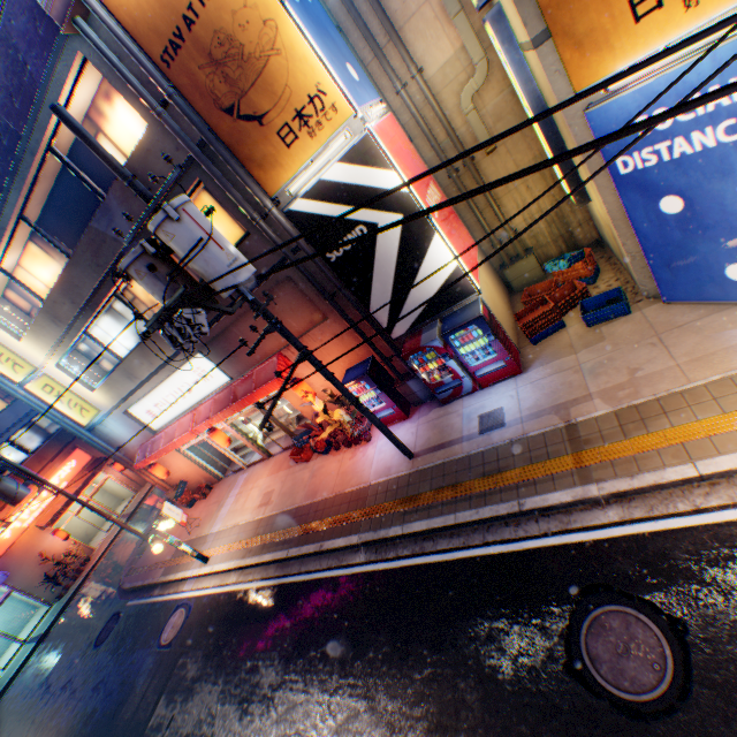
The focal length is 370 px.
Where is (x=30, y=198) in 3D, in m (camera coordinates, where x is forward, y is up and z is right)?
(10.23, 4.72, -9.39)

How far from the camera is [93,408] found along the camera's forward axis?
1588 centimetres

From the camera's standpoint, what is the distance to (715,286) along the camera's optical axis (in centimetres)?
688

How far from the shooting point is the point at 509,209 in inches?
437

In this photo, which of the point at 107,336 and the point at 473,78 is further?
the point at 107,336

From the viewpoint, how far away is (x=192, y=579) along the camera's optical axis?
1354 cm

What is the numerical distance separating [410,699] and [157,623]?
11.3 metres

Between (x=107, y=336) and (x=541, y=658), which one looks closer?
(x=541, y=658)

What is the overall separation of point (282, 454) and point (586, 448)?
38.6ft

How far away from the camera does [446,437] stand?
31.7 feet

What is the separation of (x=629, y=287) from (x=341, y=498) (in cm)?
940

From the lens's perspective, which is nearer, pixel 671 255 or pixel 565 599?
pixel 565 599

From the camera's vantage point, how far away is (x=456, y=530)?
25.4ft

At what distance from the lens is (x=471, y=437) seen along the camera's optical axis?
356 inches

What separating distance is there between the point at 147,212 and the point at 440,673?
31.0 ft

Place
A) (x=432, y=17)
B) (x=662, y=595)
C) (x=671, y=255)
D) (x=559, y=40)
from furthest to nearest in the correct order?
(x=432, y=17)
(x=671, y=255)
(x=559, y=40)
(x=662, y=595)

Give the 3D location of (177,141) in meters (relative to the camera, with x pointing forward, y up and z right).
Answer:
(8.31, 5.13, -4.30)

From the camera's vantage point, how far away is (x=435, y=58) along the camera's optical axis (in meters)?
9.25

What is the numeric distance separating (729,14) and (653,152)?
69.0 inches

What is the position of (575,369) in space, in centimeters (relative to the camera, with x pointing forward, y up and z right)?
(840, -1, 471)

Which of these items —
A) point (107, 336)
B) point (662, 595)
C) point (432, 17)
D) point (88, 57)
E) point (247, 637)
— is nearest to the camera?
point (662, 595)

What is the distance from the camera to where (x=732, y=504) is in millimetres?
5148

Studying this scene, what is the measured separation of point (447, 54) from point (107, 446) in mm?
20057
